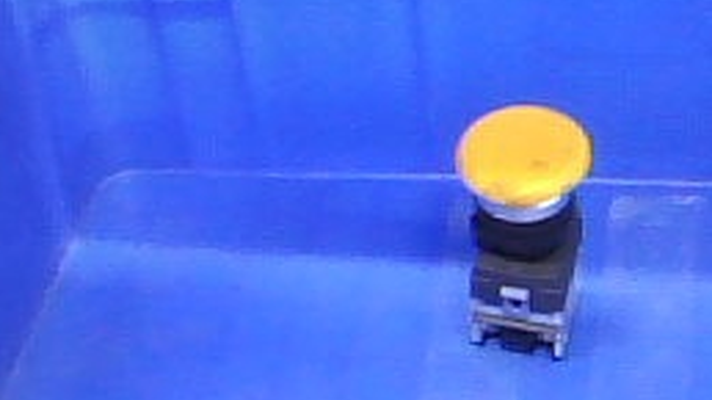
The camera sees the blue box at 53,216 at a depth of 19.4 inches.
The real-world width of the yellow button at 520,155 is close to 1.5 inches.
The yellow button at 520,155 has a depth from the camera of 15.5 inches.
